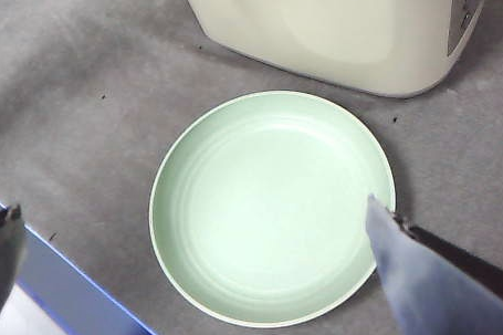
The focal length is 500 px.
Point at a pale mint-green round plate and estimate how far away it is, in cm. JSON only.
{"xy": [262, 189], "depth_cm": 42.8}
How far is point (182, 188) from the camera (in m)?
0.45
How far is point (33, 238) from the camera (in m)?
0.49
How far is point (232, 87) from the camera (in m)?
0.50
